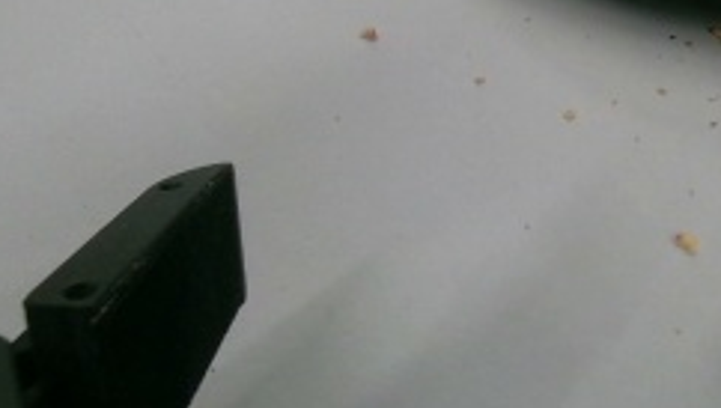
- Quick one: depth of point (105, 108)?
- ~15.8 cm
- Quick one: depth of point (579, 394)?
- ~11.8 cm
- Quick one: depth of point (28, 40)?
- ~17.1 cm
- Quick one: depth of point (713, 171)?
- ~14.3 cm
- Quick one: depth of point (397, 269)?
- ~13.3 cm
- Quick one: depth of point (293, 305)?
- ~13.0 cm
